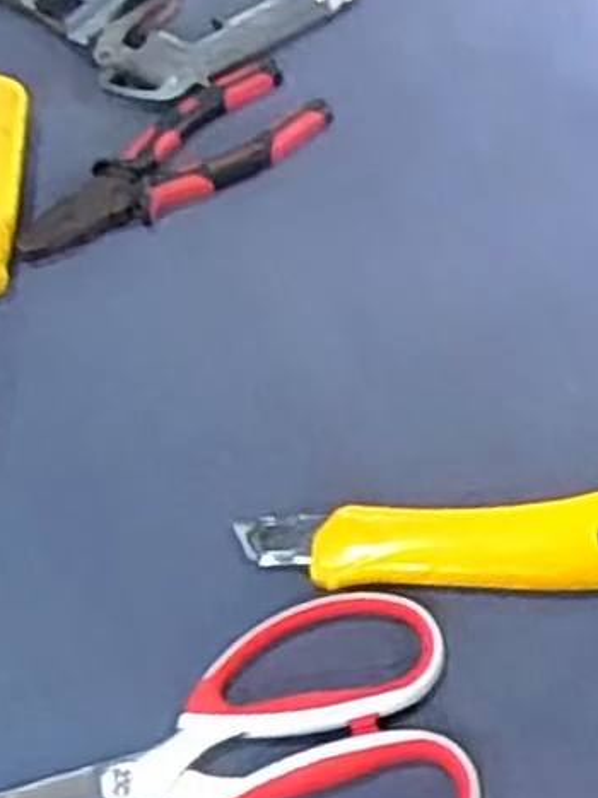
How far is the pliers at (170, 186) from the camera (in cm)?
54.0
